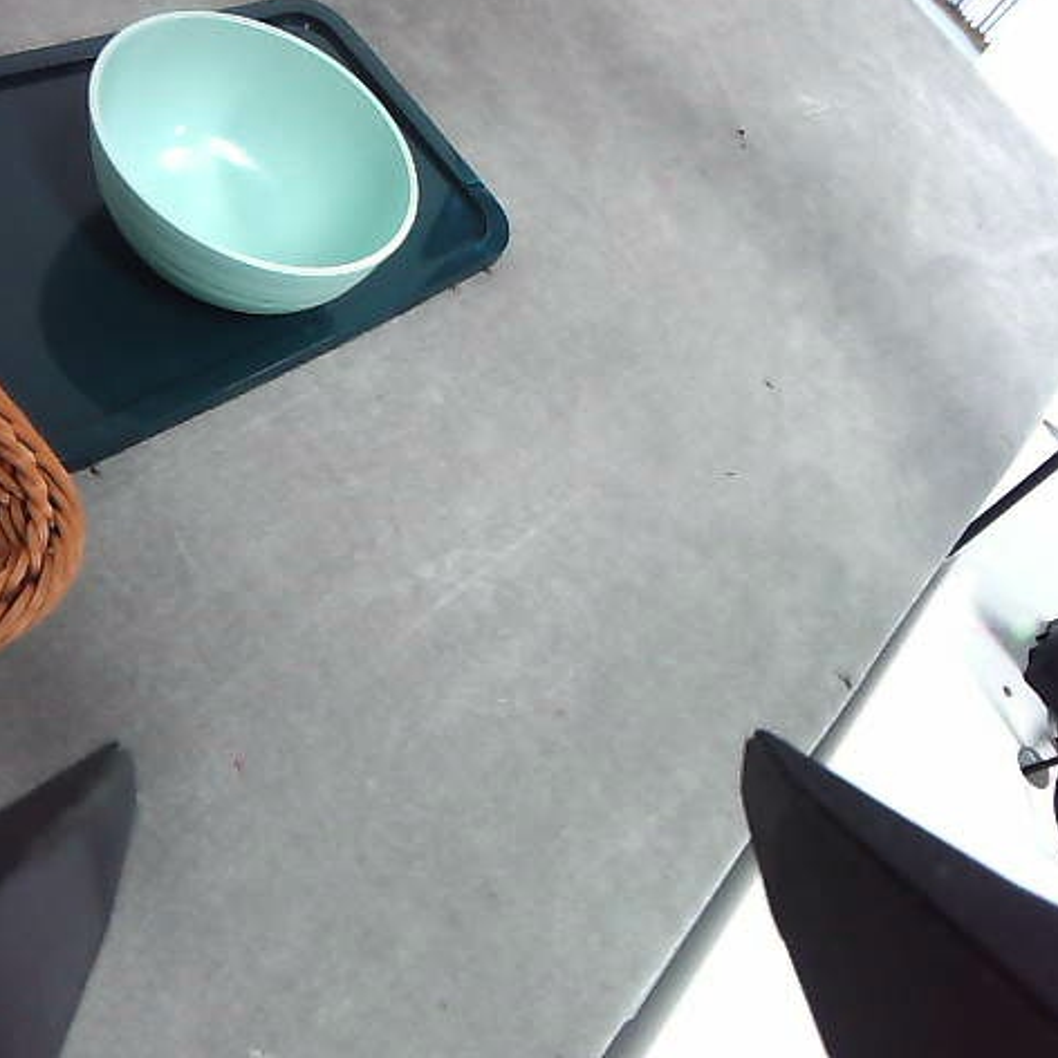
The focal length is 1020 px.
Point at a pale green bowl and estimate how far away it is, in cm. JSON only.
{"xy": [254, 171], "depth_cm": 42.6}
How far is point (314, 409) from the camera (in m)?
0.400
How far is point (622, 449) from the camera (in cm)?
46.4
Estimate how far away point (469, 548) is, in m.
0.401
